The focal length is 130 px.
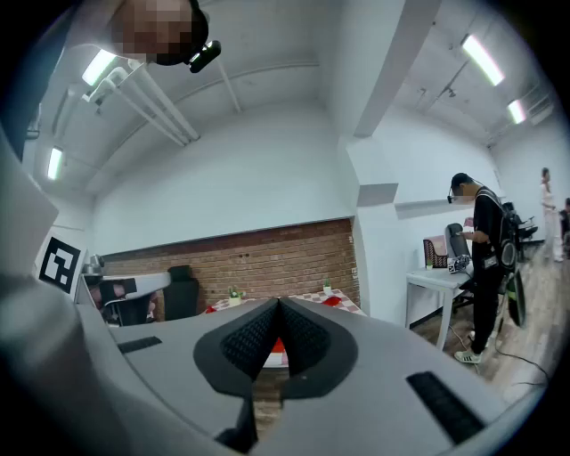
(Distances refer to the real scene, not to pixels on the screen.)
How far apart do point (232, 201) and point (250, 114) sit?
1.243 metres

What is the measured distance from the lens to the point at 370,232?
1.048m

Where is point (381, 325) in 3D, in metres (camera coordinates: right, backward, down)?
(0.055, -0.055, 0.051)

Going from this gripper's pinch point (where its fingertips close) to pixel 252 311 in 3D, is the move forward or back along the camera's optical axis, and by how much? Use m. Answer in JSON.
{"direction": "back", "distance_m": 0.022}

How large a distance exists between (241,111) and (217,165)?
35.53 inches

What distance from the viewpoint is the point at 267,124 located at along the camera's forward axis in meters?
1.345

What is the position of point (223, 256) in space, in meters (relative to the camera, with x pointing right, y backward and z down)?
(-0.605, -1.343, 0.244)

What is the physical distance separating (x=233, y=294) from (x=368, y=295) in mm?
1187

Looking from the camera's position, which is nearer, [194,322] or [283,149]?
[194,322]

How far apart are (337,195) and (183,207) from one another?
5.341ft

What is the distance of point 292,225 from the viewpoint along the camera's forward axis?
131.7 centimetres

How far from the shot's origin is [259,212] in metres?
1.220

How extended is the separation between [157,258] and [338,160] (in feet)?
8.242

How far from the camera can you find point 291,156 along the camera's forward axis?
126.3 cm

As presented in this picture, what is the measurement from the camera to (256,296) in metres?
1.263

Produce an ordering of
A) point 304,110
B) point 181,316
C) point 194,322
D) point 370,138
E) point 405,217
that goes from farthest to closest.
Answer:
point 304,110 → point 405,217 → point 181,316 → point 370,138 → point 194,322

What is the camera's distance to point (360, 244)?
1.116 meters

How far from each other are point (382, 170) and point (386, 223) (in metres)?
0.473

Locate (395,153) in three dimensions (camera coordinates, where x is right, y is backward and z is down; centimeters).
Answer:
(134.2, -116.2, -93.2)

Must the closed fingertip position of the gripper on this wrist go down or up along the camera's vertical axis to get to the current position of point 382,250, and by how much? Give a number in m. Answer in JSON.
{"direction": "down", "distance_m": 0.104}

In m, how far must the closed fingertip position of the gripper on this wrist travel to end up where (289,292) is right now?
1.254

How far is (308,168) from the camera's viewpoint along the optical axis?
1.231 meters

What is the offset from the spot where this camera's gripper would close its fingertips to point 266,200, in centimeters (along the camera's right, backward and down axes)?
(-13.1, -112.0, -35.1)

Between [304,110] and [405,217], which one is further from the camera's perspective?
[304,110]

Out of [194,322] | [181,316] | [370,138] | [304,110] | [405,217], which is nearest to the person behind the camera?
[194,322]

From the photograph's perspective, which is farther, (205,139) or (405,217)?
(205,139)

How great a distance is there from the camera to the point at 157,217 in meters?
1.339
